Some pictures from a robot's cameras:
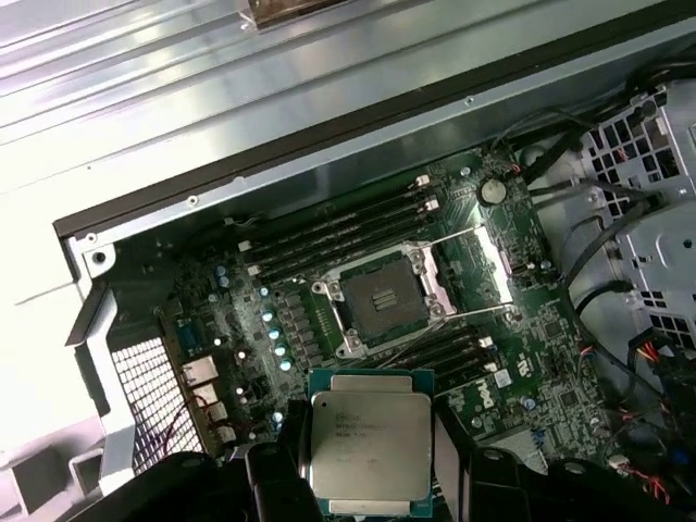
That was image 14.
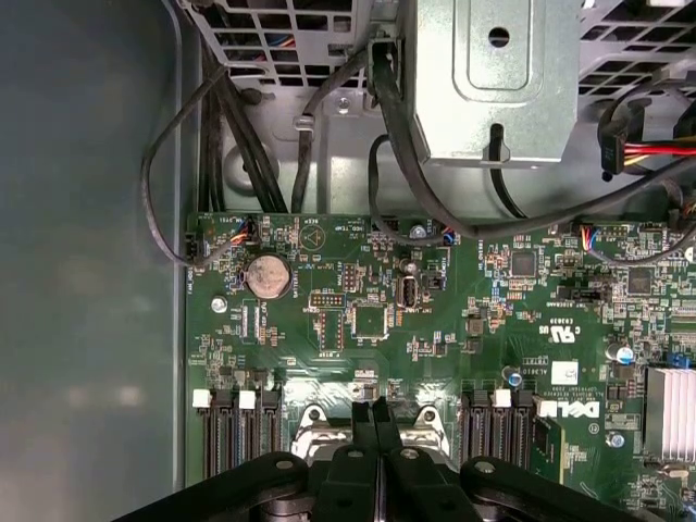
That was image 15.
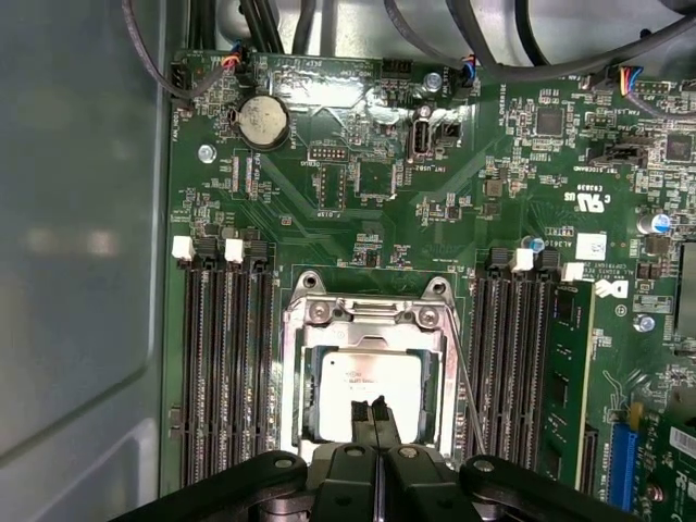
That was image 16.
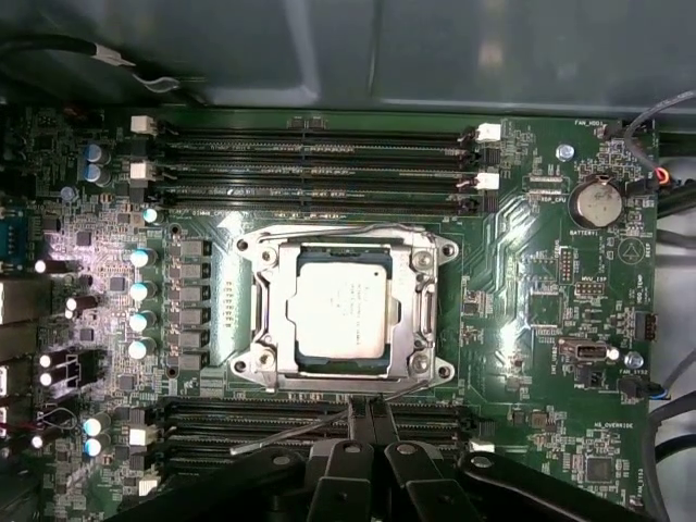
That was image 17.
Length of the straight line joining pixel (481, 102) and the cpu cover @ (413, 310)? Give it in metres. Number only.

0.096

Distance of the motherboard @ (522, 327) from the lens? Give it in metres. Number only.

0.198

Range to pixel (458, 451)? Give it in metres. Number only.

0.192

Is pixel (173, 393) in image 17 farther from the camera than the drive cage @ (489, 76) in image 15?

yep

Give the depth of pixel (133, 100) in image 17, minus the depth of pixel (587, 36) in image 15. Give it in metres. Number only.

0.039

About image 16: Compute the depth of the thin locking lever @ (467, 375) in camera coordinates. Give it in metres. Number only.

0.187

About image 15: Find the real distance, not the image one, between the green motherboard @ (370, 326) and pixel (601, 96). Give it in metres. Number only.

0.163

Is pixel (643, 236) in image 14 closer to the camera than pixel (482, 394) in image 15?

nope

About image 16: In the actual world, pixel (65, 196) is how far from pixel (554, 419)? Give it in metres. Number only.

0.193

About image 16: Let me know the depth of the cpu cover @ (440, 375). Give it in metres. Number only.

0.185

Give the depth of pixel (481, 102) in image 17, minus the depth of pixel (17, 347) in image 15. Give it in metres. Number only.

0.088

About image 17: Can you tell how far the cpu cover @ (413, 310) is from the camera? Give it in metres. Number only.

0.191

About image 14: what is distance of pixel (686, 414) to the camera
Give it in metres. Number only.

0.297

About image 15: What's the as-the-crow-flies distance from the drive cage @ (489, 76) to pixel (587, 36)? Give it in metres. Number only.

0.065

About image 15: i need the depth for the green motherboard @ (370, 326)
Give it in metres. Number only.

0.208

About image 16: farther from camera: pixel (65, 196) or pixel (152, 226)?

pixel (152, 226)

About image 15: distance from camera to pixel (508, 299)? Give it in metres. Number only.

0.209

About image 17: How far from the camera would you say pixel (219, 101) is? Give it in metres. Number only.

0.197

